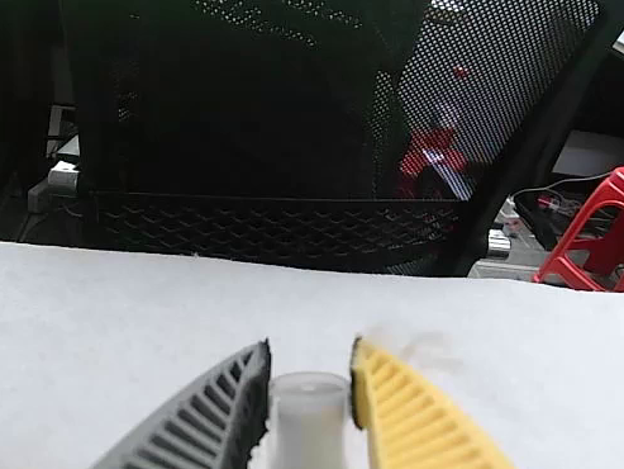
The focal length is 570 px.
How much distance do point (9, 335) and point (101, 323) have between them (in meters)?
0.048

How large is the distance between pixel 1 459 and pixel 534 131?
1.573 ft

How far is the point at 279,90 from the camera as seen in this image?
49.6 cm

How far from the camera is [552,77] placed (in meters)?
0.512

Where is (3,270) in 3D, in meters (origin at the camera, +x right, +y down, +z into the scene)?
(-0.188, 0.022, 0.351)

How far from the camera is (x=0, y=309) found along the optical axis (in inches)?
12.92

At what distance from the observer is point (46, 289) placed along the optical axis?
1.139ft

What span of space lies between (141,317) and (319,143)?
0.256 meters

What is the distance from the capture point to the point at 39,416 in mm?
283

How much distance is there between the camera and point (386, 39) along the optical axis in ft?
1.553

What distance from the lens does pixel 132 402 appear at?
0.298 metres

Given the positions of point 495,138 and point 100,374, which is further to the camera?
point 495,138

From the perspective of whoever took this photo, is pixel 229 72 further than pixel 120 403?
Yes

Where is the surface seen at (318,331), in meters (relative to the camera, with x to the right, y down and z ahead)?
(0.004, 0.060, 0.353)

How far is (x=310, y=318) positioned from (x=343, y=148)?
0.224 metres

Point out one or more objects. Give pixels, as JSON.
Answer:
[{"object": "black mesh chair", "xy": [295, 90]}]

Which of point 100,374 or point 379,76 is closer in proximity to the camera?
point 100,374

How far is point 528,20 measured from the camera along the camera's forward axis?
0.474 metres
